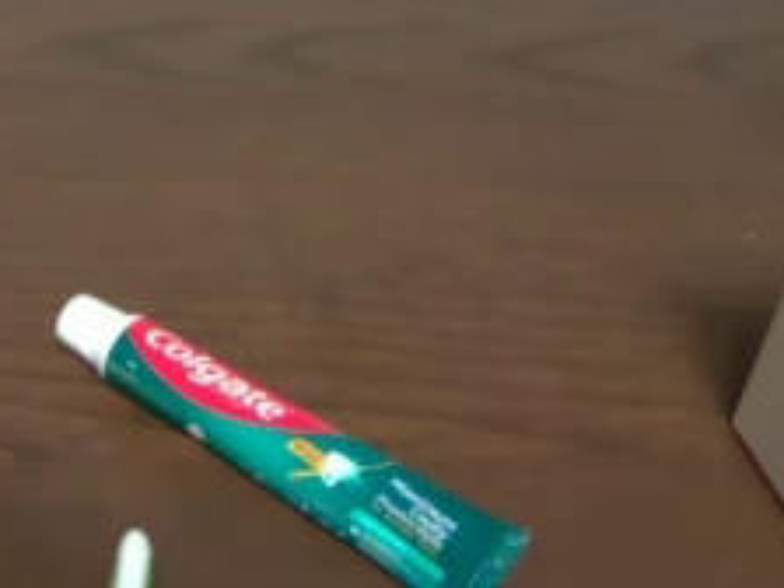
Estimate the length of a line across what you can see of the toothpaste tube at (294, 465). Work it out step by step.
Physical span ≈ 14.3 cm
Edges: (58, 333), (501, 580)
Span in the image = √((501 − 58)² + (580 − 333)²) = 507 px
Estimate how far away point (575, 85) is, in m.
0.512
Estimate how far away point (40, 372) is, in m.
0.344
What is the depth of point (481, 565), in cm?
27.9
